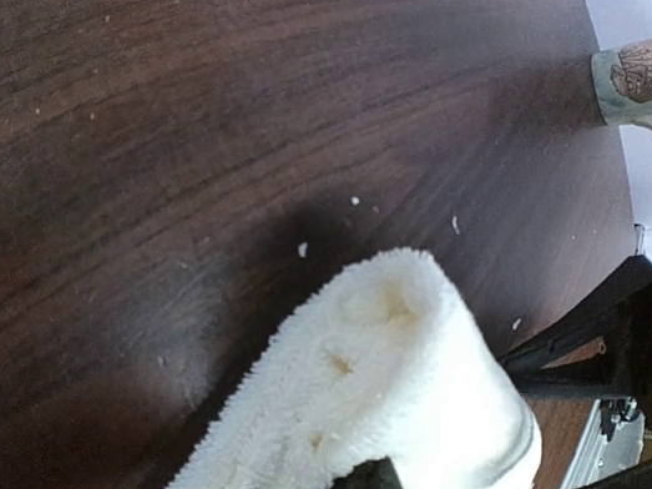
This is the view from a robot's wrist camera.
Which edge of the image, right or left, is the gripper closer to than the mug near (650, 81) is?

Left

Which way should the wrist camera pan, left or right, to push the mug near (650, 81) out of the image soonest?

Left

